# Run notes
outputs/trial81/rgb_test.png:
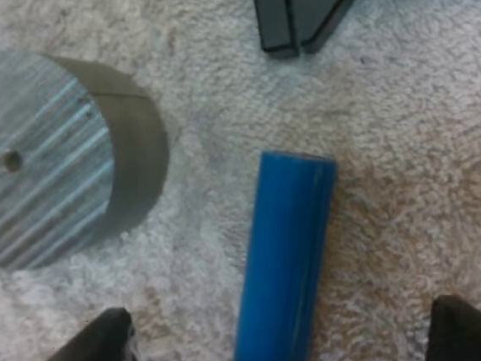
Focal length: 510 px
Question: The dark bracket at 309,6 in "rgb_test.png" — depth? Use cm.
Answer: 11.3

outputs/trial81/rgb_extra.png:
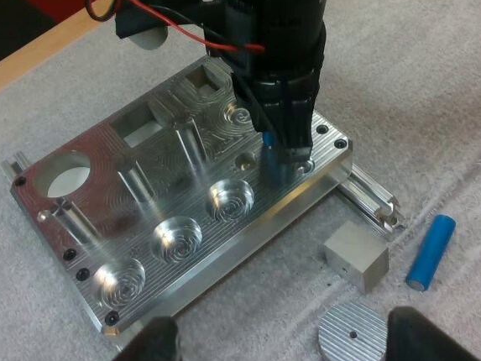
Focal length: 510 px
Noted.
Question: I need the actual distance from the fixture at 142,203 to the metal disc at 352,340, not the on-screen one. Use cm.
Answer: 19.4

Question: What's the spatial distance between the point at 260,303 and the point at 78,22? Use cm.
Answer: 45.6

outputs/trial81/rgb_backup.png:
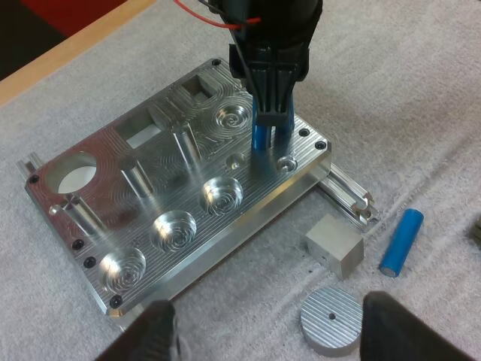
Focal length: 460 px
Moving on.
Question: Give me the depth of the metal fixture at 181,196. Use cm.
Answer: 41.3

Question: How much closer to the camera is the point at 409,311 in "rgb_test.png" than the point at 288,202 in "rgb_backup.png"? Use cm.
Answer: 30.3

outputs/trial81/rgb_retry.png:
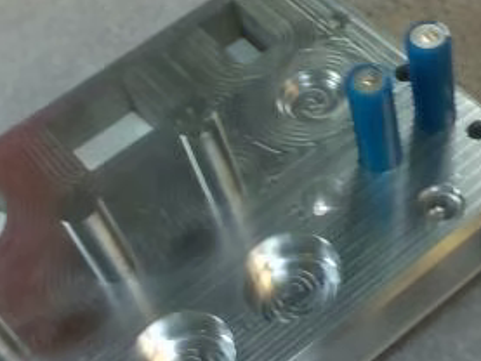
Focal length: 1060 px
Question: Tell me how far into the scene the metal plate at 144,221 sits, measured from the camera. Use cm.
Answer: 44.1

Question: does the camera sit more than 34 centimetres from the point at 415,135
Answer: Yes.

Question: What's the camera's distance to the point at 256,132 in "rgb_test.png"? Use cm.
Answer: 13.1

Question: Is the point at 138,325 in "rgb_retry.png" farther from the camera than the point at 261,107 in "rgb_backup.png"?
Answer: Yes.

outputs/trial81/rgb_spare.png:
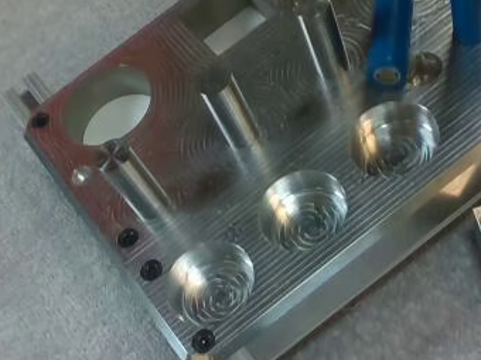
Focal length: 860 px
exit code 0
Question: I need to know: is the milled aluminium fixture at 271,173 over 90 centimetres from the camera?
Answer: No.

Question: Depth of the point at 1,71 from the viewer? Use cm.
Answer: 57.1

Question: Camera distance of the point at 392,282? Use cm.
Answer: 41.1

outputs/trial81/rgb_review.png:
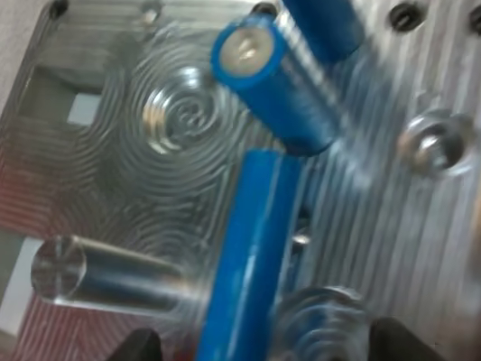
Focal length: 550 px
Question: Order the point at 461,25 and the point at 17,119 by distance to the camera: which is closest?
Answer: point at 461,25

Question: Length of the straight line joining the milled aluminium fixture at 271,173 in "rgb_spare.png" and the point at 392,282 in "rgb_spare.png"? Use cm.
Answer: 8.1

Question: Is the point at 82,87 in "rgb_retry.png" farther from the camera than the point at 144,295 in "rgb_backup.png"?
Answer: Yes.

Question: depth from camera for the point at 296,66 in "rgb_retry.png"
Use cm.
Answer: 47.6

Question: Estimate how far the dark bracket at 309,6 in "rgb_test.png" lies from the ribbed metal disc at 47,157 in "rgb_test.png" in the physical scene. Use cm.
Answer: 6.6

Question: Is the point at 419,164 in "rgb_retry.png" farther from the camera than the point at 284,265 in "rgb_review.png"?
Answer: Yes.

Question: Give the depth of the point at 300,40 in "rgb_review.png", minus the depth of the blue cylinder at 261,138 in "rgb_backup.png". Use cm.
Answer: -24.4

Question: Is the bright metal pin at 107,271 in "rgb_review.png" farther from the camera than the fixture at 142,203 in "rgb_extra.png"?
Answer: No.

